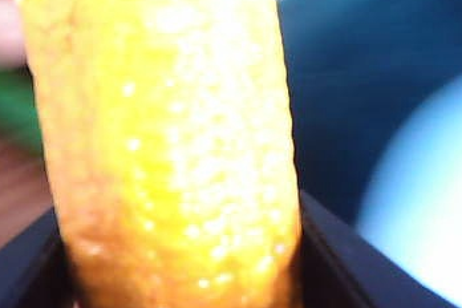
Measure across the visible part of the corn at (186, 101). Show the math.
Actual size: about 4.0 cm
Edge pixels: (42, 132), (285, 81)
Apparent size = sqrt((285 - 42)^2 + (132 - 81)^2) = 248 px
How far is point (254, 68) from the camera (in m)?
0.093
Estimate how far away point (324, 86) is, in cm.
41.5
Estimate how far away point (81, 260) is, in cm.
9.5
